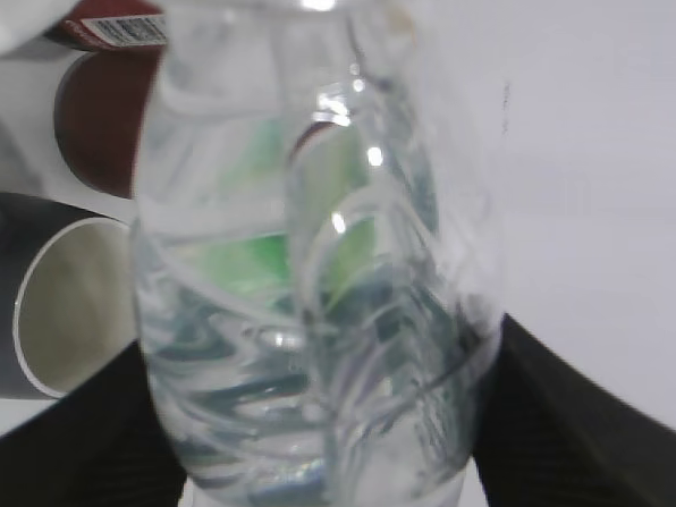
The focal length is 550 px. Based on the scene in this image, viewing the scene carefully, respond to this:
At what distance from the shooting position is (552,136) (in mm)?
416

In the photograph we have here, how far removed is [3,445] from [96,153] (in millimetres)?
232

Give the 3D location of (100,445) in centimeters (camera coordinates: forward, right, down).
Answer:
(7.2, -3.0, 2.4)

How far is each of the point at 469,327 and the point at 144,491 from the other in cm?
6.2

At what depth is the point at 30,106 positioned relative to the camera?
27.6cm

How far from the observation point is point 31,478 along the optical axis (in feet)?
0.209

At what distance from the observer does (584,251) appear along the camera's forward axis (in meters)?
0.432

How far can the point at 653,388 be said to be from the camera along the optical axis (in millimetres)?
447

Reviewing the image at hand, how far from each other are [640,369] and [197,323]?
43.3 cm

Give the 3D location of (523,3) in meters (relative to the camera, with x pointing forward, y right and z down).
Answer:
(0.395, 0.134, -0.180)

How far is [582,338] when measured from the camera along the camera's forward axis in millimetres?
444

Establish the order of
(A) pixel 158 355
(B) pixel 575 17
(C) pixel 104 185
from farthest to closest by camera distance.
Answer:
(B) pixel 575 17
(C) pixel 104 185
(A) pixel 158 355

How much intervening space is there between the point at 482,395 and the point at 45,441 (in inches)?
2.79

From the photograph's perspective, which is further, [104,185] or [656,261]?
[656,261]

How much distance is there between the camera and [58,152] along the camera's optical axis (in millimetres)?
289

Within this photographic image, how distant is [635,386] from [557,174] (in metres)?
0.180

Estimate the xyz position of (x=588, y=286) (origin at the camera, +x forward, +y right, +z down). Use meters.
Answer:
(0.437, 0.195, 0.025)

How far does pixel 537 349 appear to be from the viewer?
0.311 ft

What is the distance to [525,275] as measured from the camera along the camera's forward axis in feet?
1.440

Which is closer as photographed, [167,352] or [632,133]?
[167,352]

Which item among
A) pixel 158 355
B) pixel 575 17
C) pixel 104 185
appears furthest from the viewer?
pixel 575 17

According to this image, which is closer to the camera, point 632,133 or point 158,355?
point 158,355

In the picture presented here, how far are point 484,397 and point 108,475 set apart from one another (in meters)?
0.063
